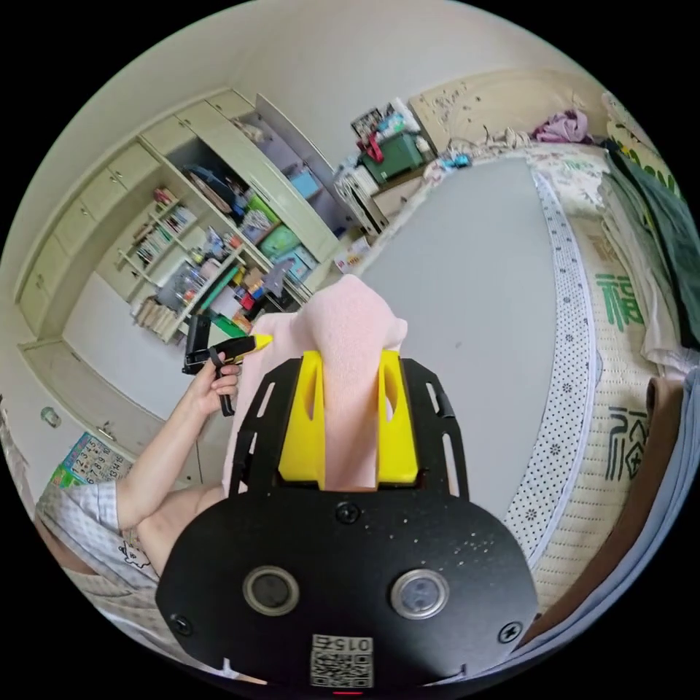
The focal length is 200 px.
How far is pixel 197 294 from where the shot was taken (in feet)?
4.637

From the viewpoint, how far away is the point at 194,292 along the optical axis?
1.447m

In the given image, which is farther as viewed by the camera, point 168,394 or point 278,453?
point 168,394

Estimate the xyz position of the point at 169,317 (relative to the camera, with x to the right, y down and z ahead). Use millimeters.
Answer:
(-1487, -292, 1274)

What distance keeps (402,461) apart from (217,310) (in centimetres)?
212.5

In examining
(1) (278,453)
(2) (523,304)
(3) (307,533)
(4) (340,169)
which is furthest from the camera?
(4) (340,169)

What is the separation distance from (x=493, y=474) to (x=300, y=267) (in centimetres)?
221.3

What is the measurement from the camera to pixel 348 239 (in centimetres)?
216.4

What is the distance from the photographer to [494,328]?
194 mm

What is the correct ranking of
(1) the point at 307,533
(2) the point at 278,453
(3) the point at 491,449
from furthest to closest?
(3) the point at 491,449, (2) the point at 278,453, (1) the point at 307,533

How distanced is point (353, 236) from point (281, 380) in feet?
8.259

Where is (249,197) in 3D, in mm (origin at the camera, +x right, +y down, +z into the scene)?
(-953, -1466, 1459)

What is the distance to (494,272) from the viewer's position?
0.234 m

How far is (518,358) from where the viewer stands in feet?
0.523

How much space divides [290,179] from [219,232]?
2.952 feet

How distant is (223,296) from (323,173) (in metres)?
1.608

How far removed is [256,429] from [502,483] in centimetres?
17.3

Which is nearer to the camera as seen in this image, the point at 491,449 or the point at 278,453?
the point at 278,453

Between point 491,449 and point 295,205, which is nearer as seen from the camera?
point 491,449

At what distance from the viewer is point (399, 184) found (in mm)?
1112

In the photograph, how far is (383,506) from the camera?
0.148 feet

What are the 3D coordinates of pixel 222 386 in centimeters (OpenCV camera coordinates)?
(-21.4, 5.6, 30.1)

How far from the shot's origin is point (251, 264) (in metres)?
1.690
